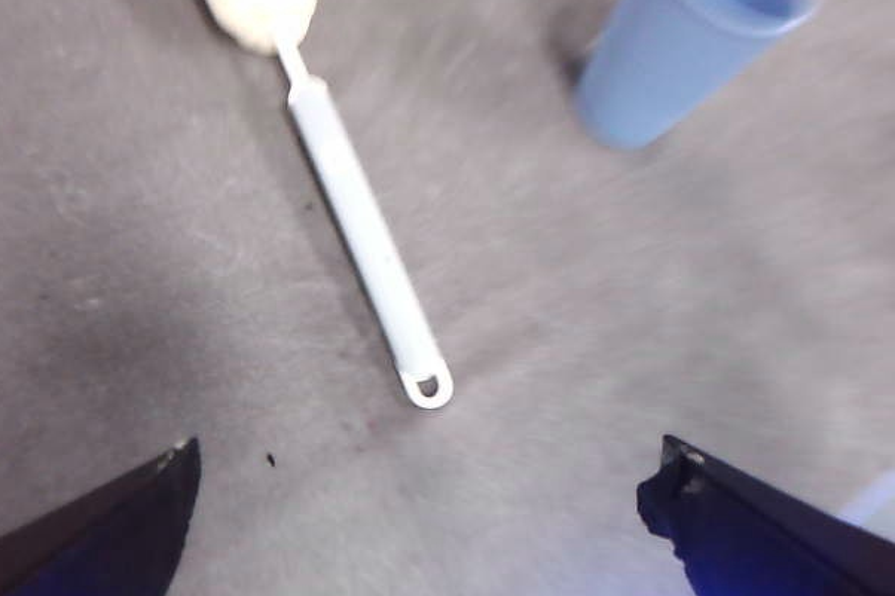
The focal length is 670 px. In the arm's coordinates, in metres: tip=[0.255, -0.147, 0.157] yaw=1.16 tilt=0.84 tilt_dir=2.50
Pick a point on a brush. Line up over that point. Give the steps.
Brush: pixel (369, 248)
Going straight down, the gripper lands at: (335, 559)
Error right in the image: about 0.006 m
Error up in the image: about 0.130 m
Image right, in the arm's axes = (cos(yaw), sin(yaw)) = (cos(1.16), sin(1.16)) = (0.399, 0.917)
Image up, in the arm's axes = (-sin(yaw), cos(yaw)) = (-0.917, 0.399)
Move = error right * image right + error up * image up = 0.006 * (0.399, 0.917) + 0.130 * (-0.917, 0.399) = (-0.117, 0.057) m
New position = tip + move = (0.255, -0.147) + (-0.117, 0.057) = (0.138, -0.090) m
Distance to move = sqrt((-0.117)^2 + 0.057^2) = 0.130 m
Lined up before the move (within 0.02 m)? 0.130 >= 0.02, so no
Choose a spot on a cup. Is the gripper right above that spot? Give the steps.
Cup: pixel (674, 57)
Going straight down, the gripper lands at: (335, 559)
Error right in the image: about 0.139 m
Error up in the image: about 0.223 m
Image right, in the arm's axes = (cos(yaw), sin(yaw)) = (cos(1.16), sin(1.16)) = (0.399, 0.917)
Image up, in the arm's axes = (-sin(yaw), cos(yaw)) = (-0.917, 0.399)
Move = error right * image right + error up * image up = 0.139 * (0.399, 0.917) + 0.223 * (-0.917, 0.399) = (-0.149, 0.216) m
New position = tip + move = (0.255, -0.147) + (-0.149, 0.216) = (0.106, 0.069) m
Distance to move = sqrt((-0.149)^2 + 0.216^2) = 0.262 m
Lined up (within 0.02 m)? 0.262 >= 0.02, so no
